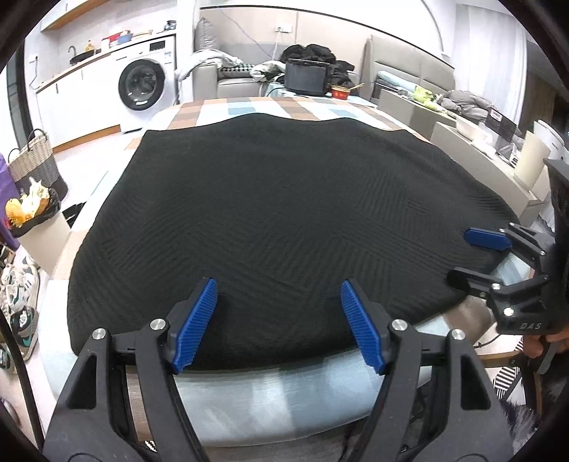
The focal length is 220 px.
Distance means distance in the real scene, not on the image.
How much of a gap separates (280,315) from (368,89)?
128.75 inches

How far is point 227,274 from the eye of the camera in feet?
0.471

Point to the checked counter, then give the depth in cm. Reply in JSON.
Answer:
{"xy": [270, 106], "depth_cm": 56.6}

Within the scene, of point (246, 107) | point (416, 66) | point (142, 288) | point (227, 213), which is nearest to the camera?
point (142, 288)

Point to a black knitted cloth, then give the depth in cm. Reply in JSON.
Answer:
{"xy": [284, 220], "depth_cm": 18.5}

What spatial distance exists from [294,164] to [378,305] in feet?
0.658

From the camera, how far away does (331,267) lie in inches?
6.02

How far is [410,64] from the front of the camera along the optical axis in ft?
7.154

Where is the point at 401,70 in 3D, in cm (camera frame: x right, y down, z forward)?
(183.5, -228.5, 225.0)

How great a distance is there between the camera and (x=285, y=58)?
6.202 feet

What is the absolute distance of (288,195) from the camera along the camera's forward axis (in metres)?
0.211

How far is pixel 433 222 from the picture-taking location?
0.637ft

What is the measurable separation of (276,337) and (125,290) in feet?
0.355

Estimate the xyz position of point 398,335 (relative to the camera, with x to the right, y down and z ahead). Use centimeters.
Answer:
(4.5, 4.1, 6.5)

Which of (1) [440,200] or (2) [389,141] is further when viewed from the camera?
(2) [389,141]

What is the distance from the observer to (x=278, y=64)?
62.61 inches

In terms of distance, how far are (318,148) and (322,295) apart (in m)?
0.214

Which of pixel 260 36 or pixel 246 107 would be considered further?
pixel 260 36

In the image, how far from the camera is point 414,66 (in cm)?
221.0
